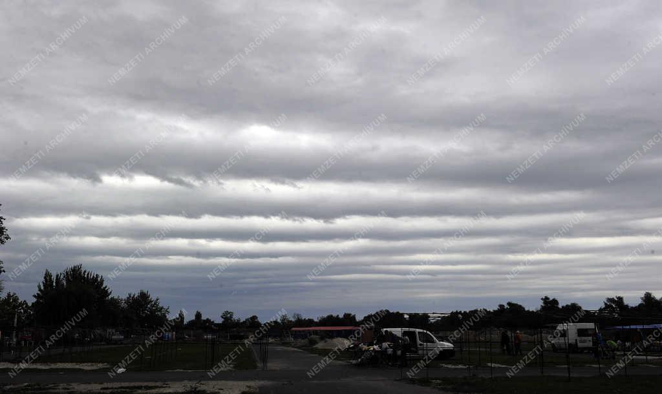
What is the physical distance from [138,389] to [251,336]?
18486 mm

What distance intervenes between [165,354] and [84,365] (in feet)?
22.9

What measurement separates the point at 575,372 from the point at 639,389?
7097 millimetres

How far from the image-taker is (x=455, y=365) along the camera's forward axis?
29750mm

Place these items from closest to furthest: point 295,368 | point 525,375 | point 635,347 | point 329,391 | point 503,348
point 329,391, point 525,375, point 295,368, point 635,347, point 503,348

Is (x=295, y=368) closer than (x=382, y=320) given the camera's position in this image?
Yes

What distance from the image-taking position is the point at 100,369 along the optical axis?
27.7 m

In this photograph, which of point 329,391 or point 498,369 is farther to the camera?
point 498,369

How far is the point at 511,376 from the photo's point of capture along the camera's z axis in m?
22.4

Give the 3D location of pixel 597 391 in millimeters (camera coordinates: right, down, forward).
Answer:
(8229, 6015, 17500)

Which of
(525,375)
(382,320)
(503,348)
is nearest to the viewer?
(525,375)

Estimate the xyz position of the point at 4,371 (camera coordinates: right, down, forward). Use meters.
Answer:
(-15.63, 8.33, 27.12)

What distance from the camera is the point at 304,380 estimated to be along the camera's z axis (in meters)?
22.0

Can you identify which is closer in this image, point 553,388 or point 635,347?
point 553,388

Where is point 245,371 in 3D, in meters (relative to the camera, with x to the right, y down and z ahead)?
(-4.04, 8.25, 26.75)

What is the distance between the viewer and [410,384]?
20.5 metres

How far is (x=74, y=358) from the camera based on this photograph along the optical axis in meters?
39.3

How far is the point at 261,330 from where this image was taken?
3406 cm

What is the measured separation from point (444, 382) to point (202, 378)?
961 centimetres

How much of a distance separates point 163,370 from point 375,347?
10777mm

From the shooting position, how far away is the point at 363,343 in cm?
3838

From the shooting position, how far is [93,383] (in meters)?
20.5

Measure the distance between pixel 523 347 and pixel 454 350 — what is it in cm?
2355
